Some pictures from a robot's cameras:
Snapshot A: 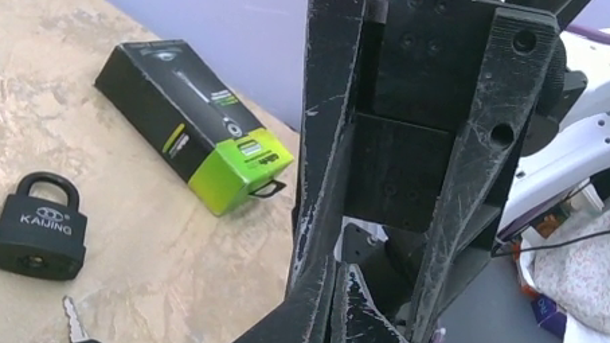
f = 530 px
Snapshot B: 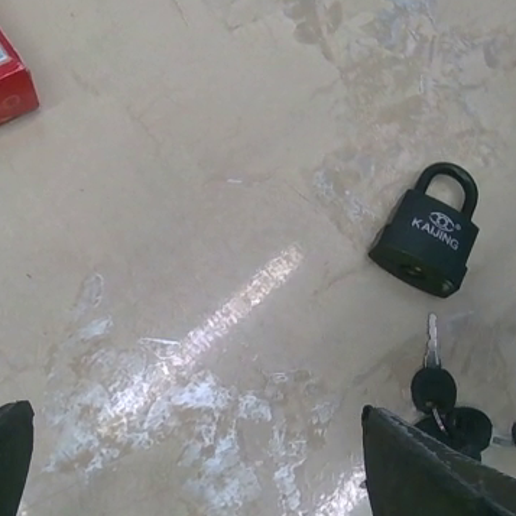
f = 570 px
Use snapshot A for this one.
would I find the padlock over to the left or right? left
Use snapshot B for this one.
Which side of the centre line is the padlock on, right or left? right
